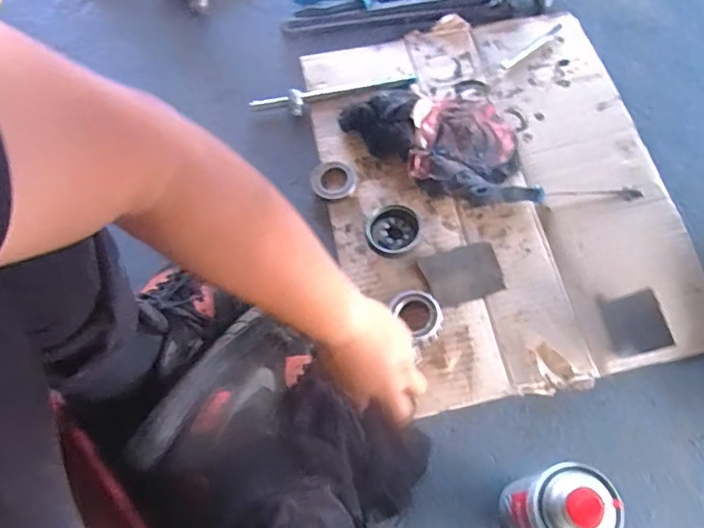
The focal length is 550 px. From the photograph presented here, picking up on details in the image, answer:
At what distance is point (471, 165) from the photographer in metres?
0.750

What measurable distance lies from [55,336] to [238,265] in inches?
7.23

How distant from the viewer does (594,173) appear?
2.344 ft

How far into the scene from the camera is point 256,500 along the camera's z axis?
19.94 inches

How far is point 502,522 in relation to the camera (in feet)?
1.890

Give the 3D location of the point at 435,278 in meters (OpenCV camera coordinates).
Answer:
(0.106, 0.018, 0.691)

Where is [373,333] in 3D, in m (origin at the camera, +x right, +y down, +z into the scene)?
(0.020, 0.064, 0.507)

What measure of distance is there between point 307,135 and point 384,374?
16.52 inches

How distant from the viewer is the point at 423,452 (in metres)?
0.612

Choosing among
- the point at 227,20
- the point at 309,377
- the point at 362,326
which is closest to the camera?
the point at 362,326

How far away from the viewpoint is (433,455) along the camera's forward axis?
61.0cm

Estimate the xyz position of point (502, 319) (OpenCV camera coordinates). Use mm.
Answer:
(185, 67, 662)

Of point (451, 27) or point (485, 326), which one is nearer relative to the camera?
point (485, 326)

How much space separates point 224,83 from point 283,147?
5.87 inches

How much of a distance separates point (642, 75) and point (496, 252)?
1.239ft

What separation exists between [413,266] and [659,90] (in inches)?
18.13

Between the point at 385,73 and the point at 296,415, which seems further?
the point at 385,73

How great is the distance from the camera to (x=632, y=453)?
23.15 inches

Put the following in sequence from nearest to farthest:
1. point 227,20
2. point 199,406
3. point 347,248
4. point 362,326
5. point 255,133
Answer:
1. point 362,326
2. point 199,406
3. point 347,248
4. point 255,133
5. point 227,20

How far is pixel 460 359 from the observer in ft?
2.120

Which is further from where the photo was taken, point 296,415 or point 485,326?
point 485,326

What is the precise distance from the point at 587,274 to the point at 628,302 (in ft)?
0.203

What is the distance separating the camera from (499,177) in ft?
2.426
